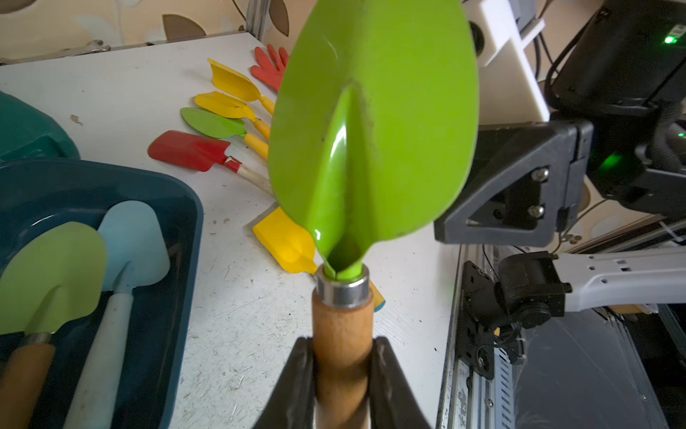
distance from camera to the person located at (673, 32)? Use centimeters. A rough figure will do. This image doesn't seem to have a person in it.
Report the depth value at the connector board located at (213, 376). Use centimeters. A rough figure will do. I can't find the connector board in this picture.
